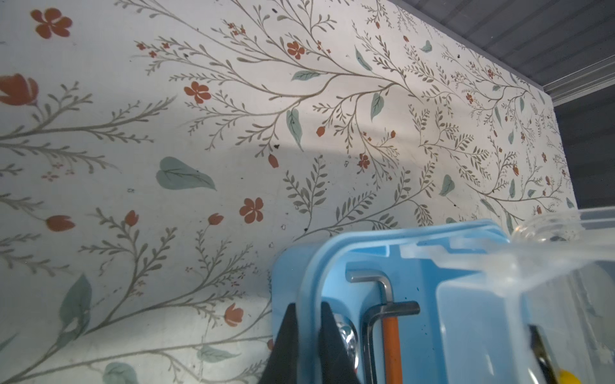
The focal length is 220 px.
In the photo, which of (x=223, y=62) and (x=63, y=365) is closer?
(x=63, y=365)

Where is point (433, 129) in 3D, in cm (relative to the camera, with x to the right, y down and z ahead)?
(14.6, -6.8, 25.0)

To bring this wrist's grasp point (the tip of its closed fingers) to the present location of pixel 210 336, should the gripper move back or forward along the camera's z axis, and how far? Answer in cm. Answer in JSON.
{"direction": "forward", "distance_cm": 3.0}

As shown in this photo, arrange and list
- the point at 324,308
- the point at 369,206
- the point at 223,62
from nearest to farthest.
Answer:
the point at 324,308 < the point at 223,62 < the point at 369,206

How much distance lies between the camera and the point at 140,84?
129mm

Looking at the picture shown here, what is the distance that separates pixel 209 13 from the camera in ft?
0.510

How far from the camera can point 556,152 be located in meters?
0.403

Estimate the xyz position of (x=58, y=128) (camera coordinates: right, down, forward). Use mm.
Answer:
(-128, -31, 110)

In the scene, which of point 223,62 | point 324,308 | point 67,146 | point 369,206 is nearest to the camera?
point 324,308

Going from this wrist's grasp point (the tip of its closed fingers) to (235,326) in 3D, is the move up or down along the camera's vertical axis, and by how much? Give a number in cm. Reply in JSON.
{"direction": "down", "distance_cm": 2.5}

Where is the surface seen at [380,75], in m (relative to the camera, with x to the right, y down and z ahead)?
(0.075, -0.115, 0.225)

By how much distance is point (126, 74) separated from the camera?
0.127 m

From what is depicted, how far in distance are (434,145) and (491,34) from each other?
0.908ft

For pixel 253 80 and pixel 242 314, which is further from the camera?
pixel 253 80

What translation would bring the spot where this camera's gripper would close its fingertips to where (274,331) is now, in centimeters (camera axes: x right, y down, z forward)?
(-2.1, 3.3, 4.5)

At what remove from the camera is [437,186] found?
23.6 centimetres

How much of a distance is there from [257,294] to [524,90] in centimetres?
54.1

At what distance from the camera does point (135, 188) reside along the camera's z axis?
0.120m

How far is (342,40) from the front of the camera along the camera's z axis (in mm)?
210

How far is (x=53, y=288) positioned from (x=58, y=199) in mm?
39

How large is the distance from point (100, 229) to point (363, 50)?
25.0 centimetres

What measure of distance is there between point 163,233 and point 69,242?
0.039 meters

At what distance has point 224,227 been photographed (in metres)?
0.136

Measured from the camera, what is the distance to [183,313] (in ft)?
0.393

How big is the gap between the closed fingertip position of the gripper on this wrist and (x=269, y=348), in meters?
0.063

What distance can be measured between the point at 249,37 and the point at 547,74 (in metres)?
0.623
